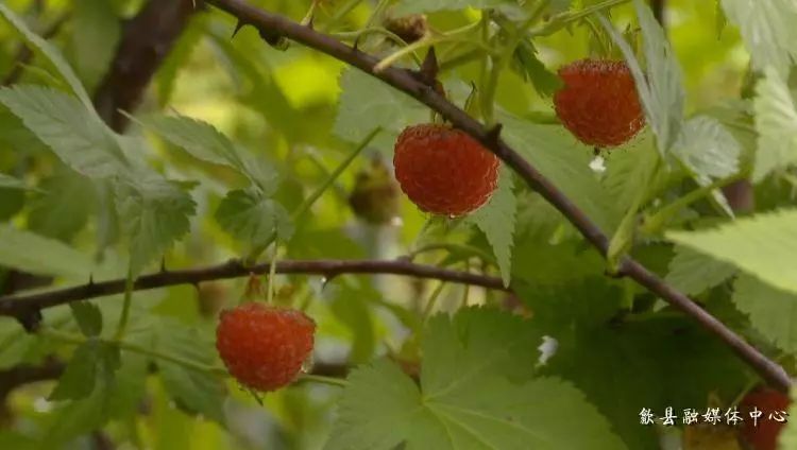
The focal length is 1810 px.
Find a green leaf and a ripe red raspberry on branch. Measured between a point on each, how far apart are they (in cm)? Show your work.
Green leaf: at (212, 148), depth ≈ 30.8 cm
Ripe red raspberry on branch: at (444, 169), depth ≈ 27.8 cm
Offset in the image plane ≈ 3.9 cm
Depth offset = 30.8 - 27.8 = 3.0 cm
Total distance = √(offset in the image plane² + depth offset²) = √(3.9² + 3.0²) = 4.9 cm
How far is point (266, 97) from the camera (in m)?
0.417
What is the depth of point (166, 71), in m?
0.434
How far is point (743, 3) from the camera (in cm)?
25.4
